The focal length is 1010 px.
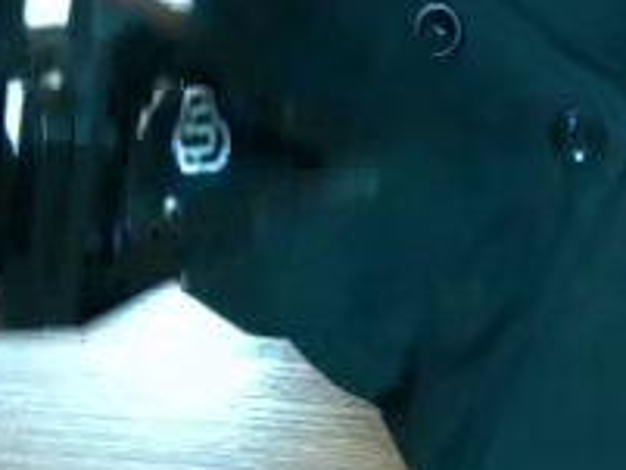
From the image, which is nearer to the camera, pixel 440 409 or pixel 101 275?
pixel 101 275

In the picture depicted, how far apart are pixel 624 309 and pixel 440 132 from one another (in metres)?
0.07

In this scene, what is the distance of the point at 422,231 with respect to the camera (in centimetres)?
26.4

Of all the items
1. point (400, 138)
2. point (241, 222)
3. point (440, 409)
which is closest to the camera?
point (241, 222)

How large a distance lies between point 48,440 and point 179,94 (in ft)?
0.67

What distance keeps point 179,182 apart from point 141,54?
1.12 inches

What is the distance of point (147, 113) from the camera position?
183 mm

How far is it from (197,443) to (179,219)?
0.15 m

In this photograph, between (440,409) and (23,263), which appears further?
(440,409)

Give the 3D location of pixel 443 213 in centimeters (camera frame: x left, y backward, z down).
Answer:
(-3.5, -26.3, -0.5)

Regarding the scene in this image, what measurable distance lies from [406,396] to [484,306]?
0.118 ft

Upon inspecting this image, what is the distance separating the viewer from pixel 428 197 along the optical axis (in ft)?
0.86

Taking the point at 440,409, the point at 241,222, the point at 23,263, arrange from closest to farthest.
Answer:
the point at 23,263
the point at 241,222
the point at 440,409

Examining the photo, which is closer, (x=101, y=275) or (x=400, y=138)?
(x=101, y=275)

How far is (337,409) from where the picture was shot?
0.31 metres

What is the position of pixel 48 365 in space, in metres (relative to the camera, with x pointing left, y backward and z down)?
(0.089, -0.354, 0.045)

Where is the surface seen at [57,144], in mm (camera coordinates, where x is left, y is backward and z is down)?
(42, -176, -14)

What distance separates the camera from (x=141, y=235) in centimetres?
19.5

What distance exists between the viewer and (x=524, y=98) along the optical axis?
263 mm

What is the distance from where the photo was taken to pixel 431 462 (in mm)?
284

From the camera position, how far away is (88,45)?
174mm

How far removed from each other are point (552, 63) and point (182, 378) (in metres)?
0.15

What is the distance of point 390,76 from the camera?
0.26m
